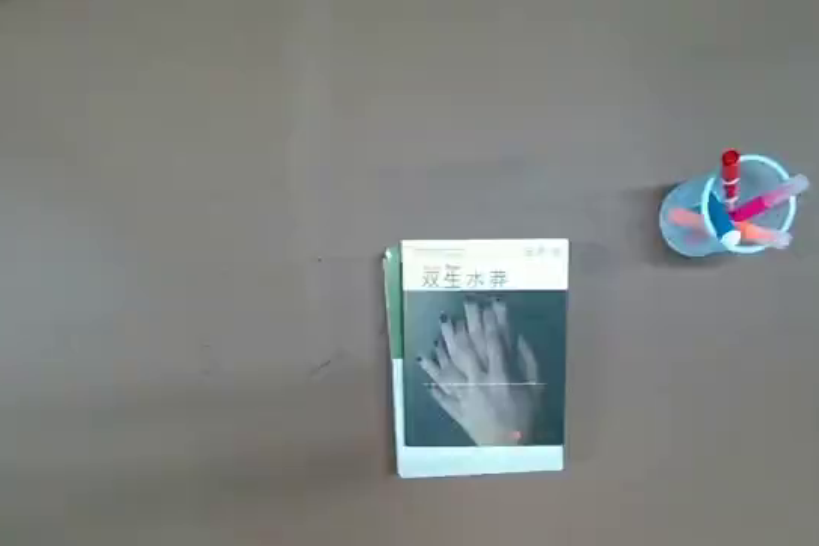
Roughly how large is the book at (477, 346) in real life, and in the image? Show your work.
Physical size ≈ 24.4 cm
Edge pixels: (475, 240), (480, 474)
Apparent size = √((480 - 475)² + (474 - 240)²) = 234 px
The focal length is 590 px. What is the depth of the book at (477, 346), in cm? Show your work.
Distance from the camera = focal length · physical size / apparent size = 590 · 24.4 / 234 = 61.5 cm
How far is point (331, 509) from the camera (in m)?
0.661
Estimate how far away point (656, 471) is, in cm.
66.8
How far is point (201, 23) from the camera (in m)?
0.603
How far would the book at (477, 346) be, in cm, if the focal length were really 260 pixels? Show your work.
Distance from the camera = focal length · physical size / apparent size = 260 · 24.4 / 234 = 27.1 cm
